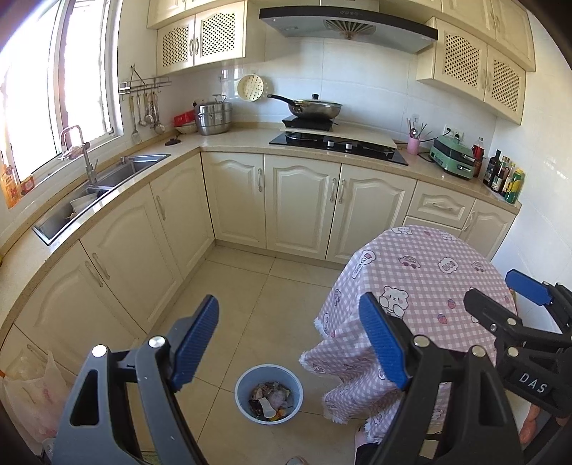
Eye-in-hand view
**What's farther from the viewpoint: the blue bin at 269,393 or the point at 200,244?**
The point at 200,244

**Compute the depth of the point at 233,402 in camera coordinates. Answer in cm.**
Approx. 78.5 cm

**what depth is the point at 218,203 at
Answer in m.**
Approx. 1.362 m

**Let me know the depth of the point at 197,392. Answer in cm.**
Approx. 79.9 cm

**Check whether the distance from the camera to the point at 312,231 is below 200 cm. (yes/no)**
Yes

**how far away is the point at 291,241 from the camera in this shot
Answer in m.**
Approx. 1.405 m

